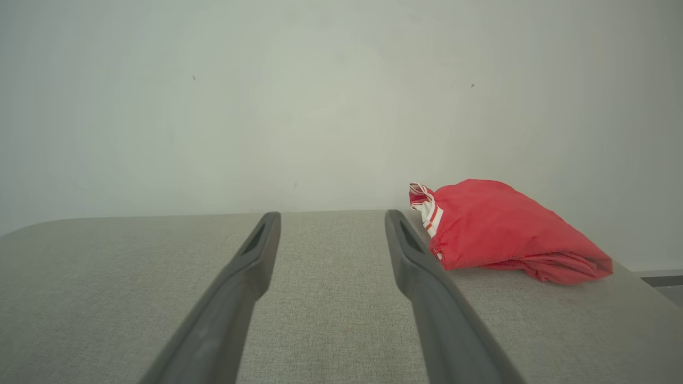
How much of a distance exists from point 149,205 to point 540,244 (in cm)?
81.9

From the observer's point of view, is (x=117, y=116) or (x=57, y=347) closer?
(x=57, y=347)

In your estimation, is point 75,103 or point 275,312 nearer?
point 275,312

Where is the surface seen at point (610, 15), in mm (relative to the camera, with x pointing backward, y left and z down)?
(-455, -504, -373)

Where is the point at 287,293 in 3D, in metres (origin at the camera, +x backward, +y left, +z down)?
(-0.276, 0.059, 0.084)

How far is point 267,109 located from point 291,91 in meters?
0.07

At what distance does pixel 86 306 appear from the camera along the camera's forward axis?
26.5 cm

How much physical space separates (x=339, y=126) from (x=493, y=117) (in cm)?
32.4

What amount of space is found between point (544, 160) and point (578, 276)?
1.355 feet

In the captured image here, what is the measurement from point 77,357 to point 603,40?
2.964ft

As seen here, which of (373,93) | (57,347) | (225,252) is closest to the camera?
(57,347)

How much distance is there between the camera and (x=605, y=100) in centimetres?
51.4

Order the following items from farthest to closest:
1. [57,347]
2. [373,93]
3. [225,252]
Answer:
[373,93] → [225,252] → [57,347]

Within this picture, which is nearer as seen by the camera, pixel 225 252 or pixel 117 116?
pixel 225 252

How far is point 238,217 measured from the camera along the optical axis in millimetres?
470

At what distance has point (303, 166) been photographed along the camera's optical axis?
2.001ft

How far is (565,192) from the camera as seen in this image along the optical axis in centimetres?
59.7

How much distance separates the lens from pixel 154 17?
0.50 meters

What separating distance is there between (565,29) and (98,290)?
0.85m

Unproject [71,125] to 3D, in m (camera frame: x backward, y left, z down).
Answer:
(-0.599, 0.656, -0.213)

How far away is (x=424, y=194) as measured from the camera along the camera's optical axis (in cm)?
40.1

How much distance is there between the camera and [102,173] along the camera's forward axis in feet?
2.12

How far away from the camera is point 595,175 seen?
0.58m
